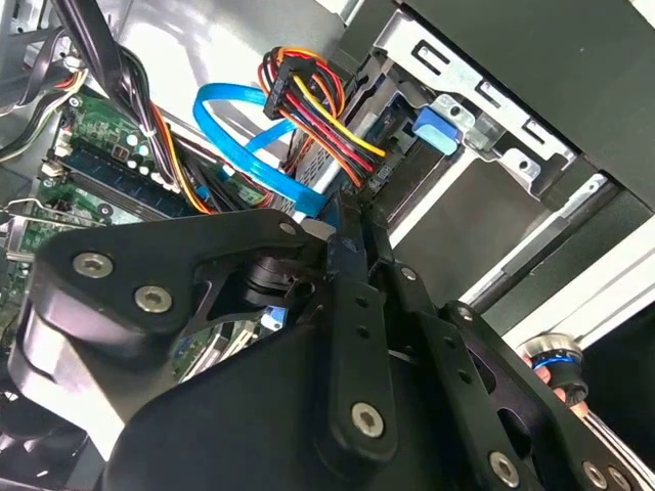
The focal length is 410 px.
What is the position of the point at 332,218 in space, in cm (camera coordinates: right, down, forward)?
(0.2, -0.9, 14.5)

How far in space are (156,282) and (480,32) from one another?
109 mm

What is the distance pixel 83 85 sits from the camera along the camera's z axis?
0.907ft

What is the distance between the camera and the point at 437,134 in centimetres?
14.2

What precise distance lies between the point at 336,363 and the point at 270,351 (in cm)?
1.4

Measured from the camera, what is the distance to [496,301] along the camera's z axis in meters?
0.170

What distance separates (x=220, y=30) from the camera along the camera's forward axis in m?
0.268

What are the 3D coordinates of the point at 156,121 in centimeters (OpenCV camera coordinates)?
(-9.7, -6.9, 23.0)

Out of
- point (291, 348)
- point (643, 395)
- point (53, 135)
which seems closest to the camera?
point (291, 348)

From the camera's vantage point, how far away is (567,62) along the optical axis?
11.9 cm

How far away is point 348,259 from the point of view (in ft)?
0.381

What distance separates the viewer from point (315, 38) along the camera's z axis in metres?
0.271

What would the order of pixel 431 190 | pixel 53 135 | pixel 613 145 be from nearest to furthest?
pixel 613 145 < pixel 431 190 < pixel 53 135

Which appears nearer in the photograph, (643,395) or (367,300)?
(367,300)

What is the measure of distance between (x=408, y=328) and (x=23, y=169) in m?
0.337

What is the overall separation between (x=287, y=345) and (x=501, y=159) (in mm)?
115

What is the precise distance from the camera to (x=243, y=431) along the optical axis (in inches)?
2.46

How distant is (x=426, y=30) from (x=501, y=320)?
0.122m

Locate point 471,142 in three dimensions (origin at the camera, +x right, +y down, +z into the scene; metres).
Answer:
(0.054, -0.037, 0.150)

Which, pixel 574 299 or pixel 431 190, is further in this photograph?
pixel 574 299

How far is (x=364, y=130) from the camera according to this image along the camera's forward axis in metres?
0.157

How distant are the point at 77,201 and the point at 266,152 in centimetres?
15.4

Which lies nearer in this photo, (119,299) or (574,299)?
(119,299)
